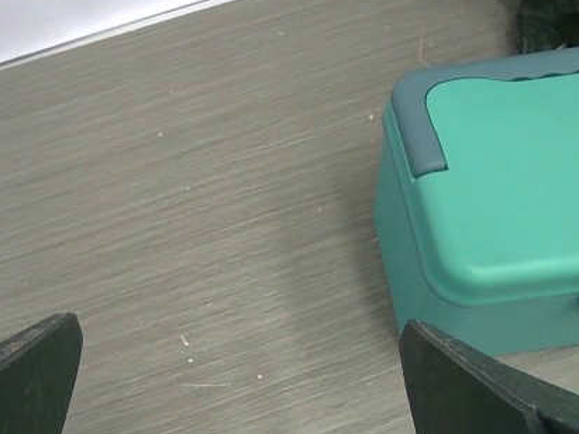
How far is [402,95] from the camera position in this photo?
1.147ft

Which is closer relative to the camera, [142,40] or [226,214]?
[226,214]

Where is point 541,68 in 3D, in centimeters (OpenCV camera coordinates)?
(15.2, -8.9, 35.3)

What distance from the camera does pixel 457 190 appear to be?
308mm

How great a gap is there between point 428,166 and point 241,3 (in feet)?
1.298

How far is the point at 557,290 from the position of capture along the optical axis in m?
0.294

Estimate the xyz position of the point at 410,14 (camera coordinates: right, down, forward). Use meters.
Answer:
(0.125, -0.210, 0.606)

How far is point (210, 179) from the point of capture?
507 millimetres

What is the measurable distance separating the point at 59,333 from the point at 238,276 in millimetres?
328

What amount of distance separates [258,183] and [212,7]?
246 millimetres

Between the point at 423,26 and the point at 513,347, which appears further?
the point at 423,26

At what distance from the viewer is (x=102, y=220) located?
48.9 cm

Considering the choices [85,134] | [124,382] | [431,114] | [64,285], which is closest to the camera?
[431,114]

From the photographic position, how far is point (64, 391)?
13.0 centimetres

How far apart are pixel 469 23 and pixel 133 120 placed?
35.7 centimetres

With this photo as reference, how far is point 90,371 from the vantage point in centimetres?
41.6

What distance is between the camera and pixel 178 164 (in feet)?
1.699

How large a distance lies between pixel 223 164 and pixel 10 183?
8.14 inches

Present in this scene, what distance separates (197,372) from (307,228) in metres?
0.152

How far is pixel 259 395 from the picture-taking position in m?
0.403

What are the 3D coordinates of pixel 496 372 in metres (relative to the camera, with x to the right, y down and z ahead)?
(0.039, 0.029, 0.104)

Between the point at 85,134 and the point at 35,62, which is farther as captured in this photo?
the point at 35,62

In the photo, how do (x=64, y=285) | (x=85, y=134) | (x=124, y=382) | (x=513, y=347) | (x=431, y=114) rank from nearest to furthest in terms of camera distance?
(x=431, y=114) < (x=513, y=347) < (x=124, y=382) < (x=64, y=285) < (x=85, y=134)
